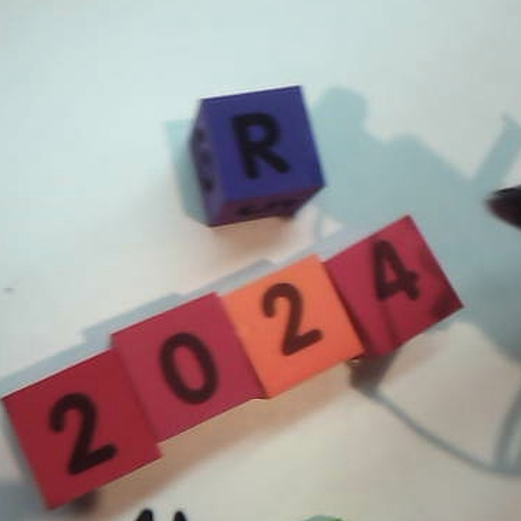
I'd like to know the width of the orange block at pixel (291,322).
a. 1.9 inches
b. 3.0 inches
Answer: a
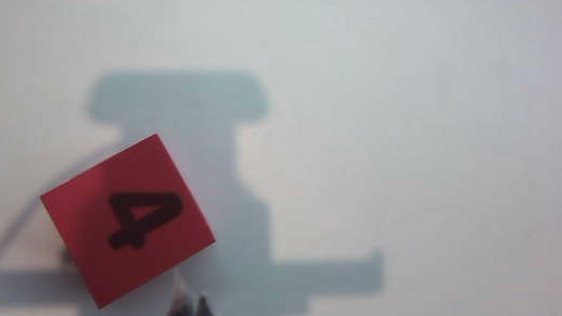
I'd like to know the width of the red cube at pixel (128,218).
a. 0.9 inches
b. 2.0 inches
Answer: b
